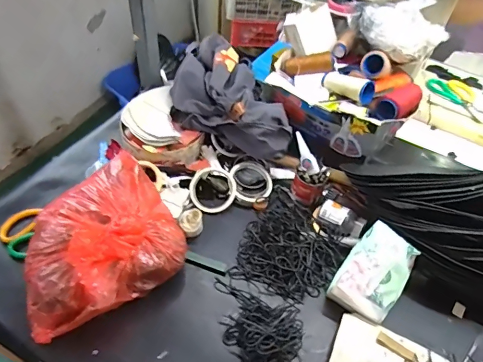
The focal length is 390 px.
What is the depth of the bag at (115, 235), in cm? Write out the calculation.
Endpoints: (27, 319), (176, 220)
True size: about 29.5 cm
Apparent size = sqrt((176 - 27)^2 + (319 - 220)^2) = 179 px
Depth = focal length * true size / apparent size = 390 * 29.5 / 179 = 64.3 cm
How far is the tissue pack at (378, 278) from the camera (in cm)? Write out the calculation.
Endpoints: (399, 236), (350, 311)
True size: about 14.9 cm
Apparent size = sqrt((399 - 350)^2 + (311 - 236)^2) = 90 px
Depth = focal length * true size / apparent size = 390 * 14.9 / 90 = 64.6 cm
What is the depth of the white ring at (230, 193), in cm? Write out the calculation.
Endpoints: (189, 189), (236, 189)
True size: about 9.6 cm
Apparent size = 236 - 189 = 47 px
Depth = focal length * true size / apparent size = 390 * 9.6 / 47 = 79.7 cm
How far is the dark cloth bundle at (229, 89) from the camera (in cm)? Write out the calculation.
Endpoints: (173, 79), (292, 131)
True size: about 27.6 cm
Apparent size = sqrt((292 - 173)^2 + (131 - 79)^2) = 130 px
Depth = focal length * true size / apparent size = 390 * 27.6 / 130 = 82.8 cm
